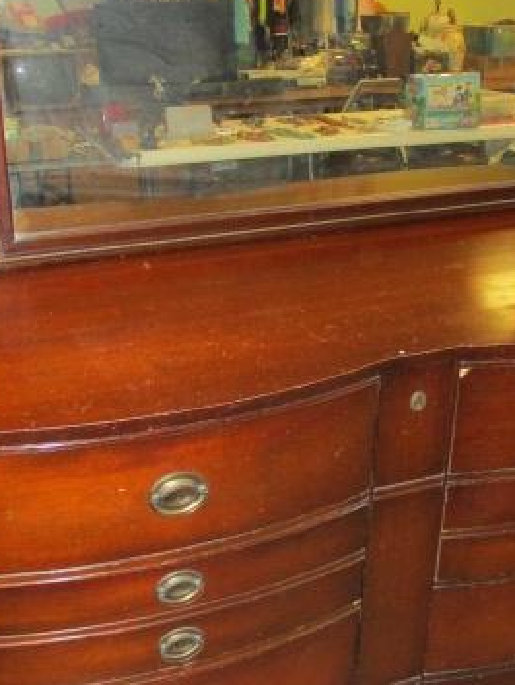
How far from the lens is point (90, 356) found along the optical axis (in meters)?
1.18

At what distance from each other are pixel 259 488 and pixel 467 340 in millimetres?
351

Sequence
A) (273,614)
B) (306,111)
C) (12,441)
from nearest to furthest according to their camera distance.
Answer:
(12,441)
(273,614)
(306,111)

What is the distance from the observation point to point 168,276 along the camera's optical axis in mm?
1420

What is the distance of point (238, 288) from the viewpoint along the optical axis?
1378 millimetres

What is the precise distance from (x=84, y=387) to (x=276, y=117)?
658 mm

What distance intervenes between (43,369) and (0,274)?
13.8 inches

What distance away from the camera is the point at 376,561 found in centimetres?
135

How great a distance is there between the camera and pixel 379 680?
1.47m

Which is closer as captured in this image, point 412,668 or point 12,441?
point 12,441

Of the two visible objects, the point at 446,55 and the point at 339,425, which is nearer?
the point at 339,425

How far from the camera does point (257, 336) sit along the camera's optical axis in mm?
1226

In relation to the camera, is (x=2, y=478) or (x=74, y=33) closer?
(x=2, y=478)

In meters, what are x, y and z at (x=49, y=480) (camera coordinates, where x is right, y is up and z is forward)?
(-0.25, -0.16, 1.08)

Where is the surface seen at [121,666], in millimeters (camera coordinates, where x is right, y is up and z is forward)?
(-184, -439, 1235)

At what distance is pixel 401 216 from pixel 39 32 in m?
0.71

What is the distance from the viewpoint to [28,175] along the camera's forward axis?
4.63 ft

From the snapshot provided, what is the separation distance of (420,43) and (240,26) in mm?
355

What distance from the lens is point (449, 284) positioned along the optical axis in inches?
55.3

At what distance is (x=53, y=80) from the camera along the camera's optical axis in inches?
54.0

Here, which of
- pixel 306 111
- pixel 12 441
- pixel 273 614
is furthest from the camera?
pixel 306 111

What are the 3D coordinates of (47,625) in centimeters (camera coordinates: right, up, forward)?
(-27, -36, 117)

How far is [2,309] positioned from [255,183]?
50 cm
